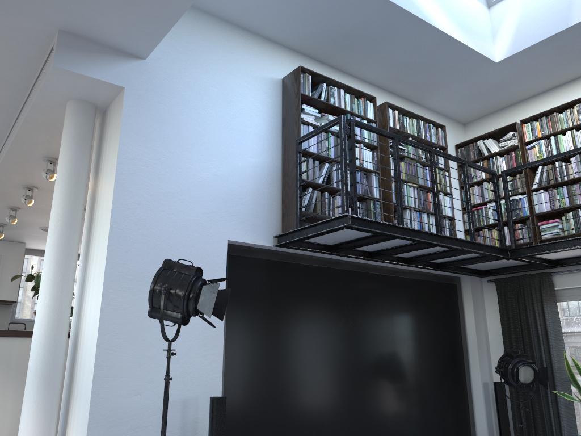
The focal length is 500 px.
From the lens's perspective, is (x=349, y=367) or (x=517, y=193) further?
(x=517, y=193)

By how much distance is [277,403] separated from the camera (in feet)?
13.9

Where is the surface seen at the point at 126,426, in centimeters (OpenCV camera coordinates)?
(-110, 154, 338)

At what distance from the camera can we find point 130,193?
12.4 ft

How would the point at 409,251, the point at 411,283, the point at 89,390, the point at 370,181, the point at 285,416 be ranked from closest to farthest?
the point at 89,390 → the point at 285,416 → the point at 409,251 → the point at 370,181 → the point at 411,283

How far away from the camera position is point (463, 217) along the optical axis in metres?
6.32

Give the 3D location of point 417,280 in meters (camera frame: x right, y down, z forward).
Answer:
(1.45, 0.94, 5.71)

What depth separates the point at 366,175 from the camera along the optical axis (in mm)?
5139

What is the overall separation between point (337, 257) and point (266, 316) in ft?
3.22

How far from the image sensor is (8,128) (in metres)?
5.40

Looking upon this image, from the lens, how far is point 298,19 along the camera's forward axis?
4.74 m

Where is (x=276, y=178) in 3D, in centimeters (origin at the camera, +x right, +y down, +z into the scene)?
(-13, -18, 467)

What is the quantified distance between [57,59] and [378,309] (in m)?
3.73

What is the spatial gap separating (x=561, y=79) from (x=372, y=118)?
2353mm

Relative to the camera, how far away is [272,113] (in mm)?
4843

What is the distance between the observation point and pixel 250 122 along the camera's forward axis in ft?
15.3

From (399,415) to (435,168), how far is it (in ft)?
8.19

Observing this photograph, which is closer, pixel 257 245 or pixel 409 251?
pixel 257 245

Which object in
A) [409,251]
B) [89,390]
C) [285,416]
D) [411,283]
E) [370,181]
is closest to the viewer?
[89,390]

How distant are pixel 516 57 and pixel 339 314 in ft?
10.8

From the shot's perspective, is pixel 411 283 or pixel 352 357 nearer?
pixel 352 357

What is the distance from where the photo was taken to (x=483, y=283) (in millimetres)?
6253

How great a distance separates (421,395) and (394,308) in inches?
37.2
